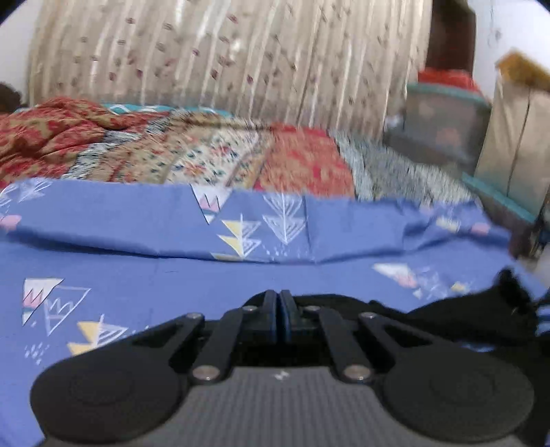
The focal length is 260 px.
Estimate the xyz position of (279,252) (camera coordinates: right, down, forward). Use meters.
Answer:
(-0.003, 0.023, 0.431)

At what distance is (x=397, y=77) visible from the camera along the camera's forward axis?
3.718 ft

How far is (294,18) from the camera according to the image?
0.89 m

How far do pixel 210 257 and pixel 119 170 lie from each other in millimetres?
296

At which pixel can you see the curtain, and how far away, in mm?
(220, 58), 924 mm

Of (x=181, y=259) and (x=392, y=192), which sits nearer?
(x=181, y=259)

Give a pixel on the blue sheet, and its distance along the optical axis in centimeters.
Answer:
(144, 275), 32.6 centimeters

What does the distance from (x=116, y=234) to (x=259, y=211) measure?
0.26 metres

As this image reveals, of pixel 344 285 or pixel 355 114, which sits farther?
pixel 355 114

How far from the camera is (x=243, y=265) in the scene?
0.40 meters

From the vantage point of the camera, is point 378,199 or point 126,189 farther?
point 378,199

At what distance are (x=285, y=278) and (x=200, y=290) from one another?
0.414 feet

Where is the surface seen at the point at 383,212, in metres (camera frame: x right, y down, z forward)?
(0.228, -0.058, 0.546)

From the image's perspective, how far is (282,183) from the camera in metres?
0.52

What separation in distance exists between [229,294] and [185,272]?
0.08 m

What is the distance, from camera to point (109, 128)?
71.2 centimetres

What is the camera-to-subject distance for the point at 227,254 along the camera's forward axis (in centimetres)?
40.3

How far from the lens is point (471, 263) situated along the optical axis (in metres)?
0.50

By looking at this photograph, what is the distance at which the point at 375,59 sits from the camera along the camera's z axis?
1069 mm
